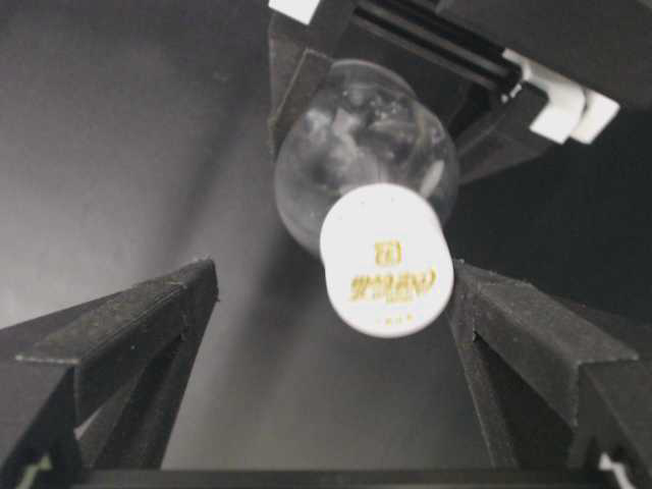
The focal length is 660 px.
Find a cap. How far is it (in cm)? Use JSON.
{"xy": [385, 255], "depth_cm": 15.8}
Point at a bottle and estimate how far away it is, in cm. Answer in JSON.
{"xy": [368, 173], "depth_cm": 20.1}
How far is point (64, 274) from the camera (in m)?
0.366
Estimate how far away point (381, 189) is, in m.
0.171
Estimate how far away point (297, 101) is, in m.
0.245
